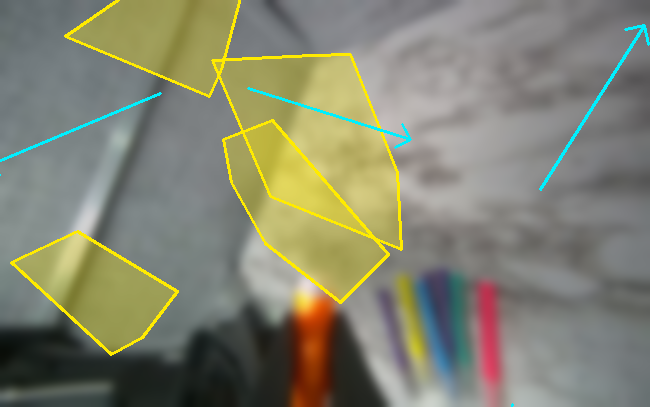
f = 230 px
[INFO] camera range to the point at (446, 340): 0.276 metres
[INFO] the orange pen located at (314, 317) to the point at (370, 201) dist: 0.371 metres
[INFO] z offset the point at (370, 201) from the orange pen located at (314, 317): 0.354 metres
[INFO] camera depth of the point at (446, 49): 0.413 metres
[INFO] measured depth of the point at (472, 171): 0.322 metres
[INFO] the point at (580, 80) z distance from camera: 0.268 metres
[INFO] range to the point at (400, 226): 0.377 metres
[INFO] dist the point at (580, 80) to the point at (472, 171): 0.141 metres
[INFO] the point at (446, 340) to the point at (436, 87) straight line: 0.372 metres
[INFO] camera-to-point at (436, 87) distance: 0.405 metres
